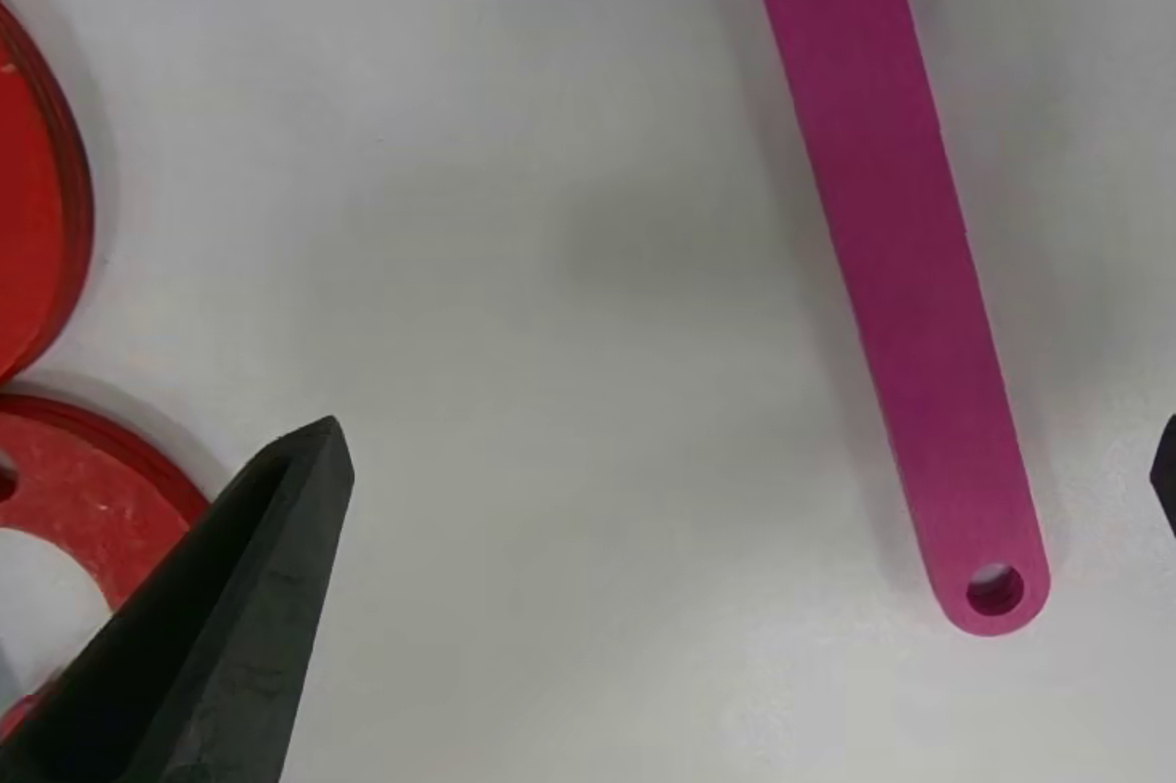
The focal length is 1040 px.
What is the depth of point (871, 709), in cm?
18.0
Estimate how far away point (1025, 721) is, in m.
0.180
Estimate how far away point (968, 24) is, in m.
0.142
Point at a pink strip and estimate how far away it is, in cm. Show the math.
Position in the image: (937, 352)
Opposite edges: (847, 287), (967, 253)
Apparent span = sqrt((967 - 847)^2 + (287 - 253)^2) = 125 px
Physical span: about 1.8 cm
Distance from the camera = focal length * physical span / apparent span = 1040 * 1.8 / 125 = 15.0 cm
